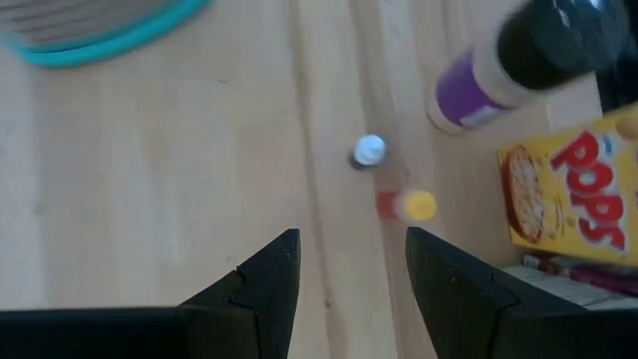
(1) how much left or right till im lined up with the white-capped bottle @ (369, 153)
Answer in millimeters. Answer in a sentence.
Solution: I'd say 18 millimetres right.
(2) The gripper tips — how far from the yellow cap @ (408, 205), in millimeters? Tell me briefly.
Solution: 71 millimetres from the fingertips.
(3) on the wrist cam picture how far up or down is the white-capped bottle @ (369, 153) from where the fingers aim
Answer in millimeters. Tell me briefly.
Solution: Estimate: 6 millimetres up.
